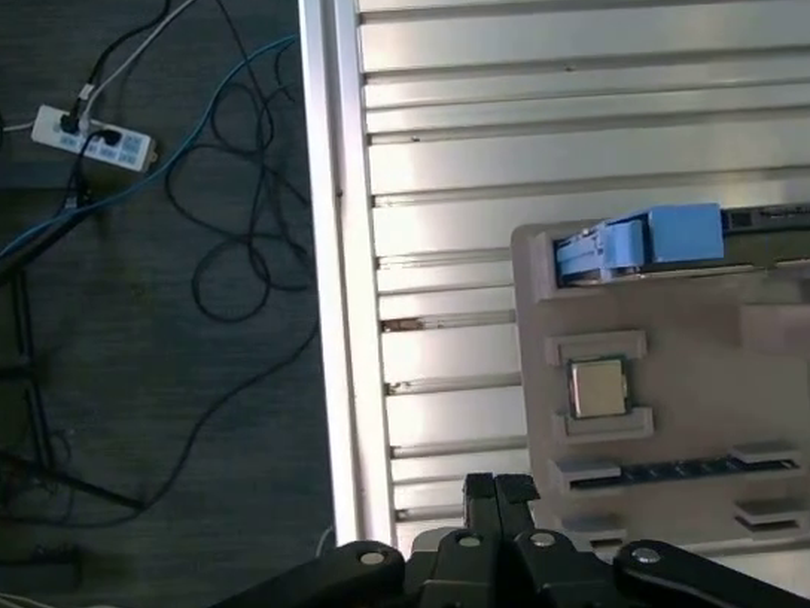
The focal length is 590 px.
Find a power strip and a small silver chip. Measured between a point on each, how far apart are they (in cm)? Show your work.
Power strip: pixel (131, 154), depth ≈ 119.4 cm
Small silver chip: pixel (599, 382), depth ≈ 35.6 cm
Offset in the image plane ≈ 81.5 cm
Depth offset = 119.4 - 35.6 = 83.8 cm
Straight-line distance = √(offset in the image plane² + depth offset²) = √(81.5² + 83.8²) = 116.9 cm
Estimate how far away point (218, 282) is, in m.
1.208
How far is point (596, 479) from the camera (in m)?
0.349
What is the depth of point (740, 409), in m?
0.370
